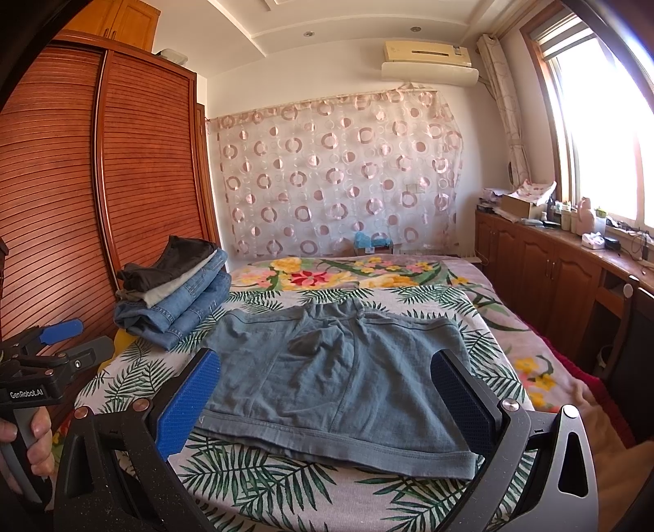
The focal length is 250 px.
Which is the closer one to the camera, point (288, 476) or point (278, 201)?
point (288, 476)

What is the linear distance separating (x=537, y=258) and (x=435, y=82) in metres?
1.68

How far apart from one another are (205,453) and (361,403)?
14.0cm

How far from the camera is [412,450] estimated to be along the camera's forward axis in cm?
14.4

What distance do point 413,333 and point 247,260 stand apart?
7.634 feet

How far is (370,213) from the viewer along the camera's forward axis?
6.806 feet

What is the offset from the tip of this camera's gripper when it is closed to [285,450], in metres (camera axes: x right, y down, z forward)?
(-0.032, 0.095, 0.033)

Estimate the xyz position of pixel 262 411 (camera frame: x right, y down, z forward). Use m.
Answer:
(-0.054, 0.114, 0.192)

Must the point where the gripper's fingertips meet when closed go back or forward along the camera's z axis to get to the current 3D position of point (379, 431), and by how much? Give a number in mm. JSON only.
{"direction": "forward", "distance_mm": 36}

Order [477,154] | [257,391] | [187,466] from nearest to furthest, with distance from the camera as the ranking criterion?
[187,466] < [257,391] < [477,154]

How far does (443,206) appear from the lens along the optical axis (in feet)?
6.20

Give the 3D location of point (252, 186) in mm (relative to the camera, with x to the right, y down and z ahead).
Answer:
(-671, -857, 2156)

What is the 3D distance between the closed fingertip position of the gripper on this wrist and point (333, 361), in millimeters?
131

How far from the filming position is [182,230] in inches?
47.42

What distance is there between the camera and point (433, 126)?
5.573ft

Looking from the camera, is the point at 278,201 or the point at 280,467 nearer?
the point at 280,467

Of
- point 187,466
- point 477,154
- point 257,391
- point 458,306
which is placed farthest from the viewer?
point 477,154

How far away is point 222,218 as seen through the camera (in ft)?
7.58

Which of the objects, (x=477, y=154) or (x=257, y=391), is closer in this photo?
(x=257, y=391)

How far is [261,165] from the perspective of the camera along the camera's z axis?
2.07 m

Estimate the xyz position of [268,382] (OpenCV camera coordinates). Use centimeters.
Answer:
(-5.5, 9.9, 22.8)

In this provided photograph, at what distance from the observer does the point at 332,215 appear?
84.01 inches

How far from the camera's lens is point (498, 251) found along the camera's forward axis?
1535mm

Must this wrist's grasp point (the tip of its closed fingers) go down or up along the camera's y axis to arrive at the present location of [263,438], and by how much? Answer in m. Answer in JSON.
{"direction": "down", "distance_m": 0.090}

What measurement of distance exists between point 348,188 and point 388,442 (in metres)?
2.09

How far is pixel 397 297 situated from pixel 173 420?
359 millimetres

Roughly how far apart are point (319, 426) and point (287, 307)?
236mm
